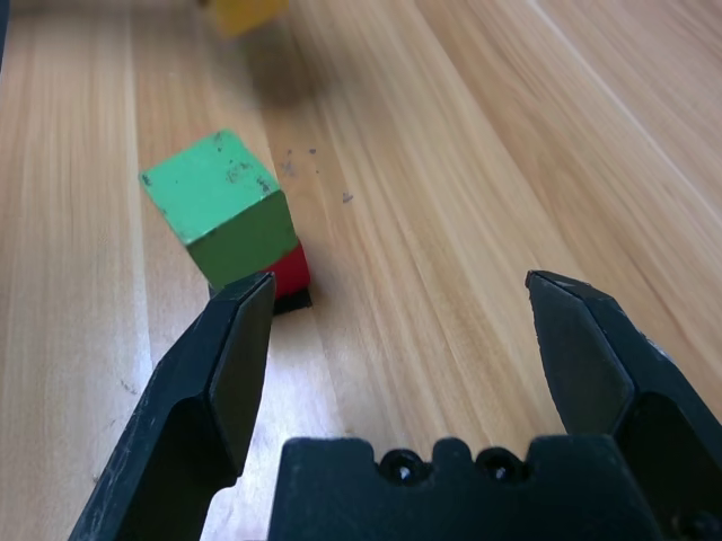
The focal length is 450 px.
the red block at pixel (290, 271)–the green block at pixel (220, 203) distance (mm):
55
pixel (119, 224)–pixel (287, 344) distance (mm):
119
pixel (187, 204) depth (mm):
154
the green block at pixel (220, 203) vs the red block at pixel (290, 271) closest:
green block
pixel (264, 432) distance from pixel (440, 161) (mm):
178
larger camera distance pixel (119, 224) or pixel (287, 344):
pixel (119, 224)
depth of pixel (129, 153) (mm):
266
